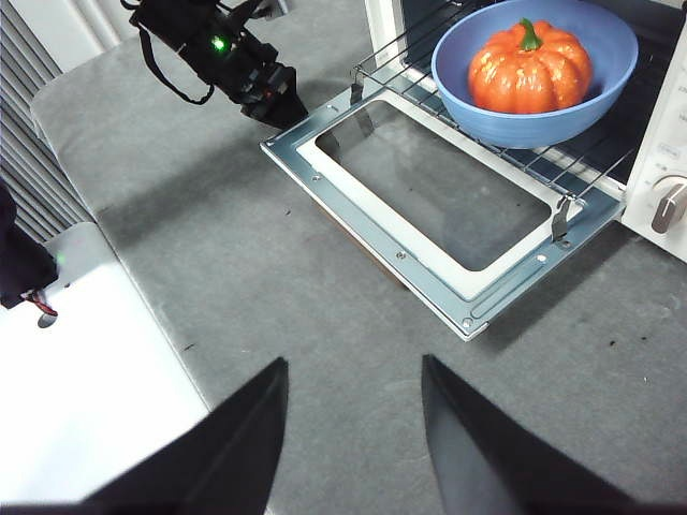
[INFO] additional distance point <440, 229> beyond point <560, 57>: 0.116 metres
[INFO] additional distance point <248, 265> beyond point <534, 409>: 0.119 metres
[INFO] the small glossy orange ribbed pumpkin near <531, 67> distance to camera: 0.321 metres
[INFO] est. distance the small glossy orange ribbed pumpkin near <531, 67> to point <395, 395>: 0.246 metres
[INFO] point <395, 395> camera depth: 0.355 metres
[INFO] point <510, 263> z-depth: 0.354 metres
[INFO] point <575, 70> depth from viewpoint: 0.318 metres
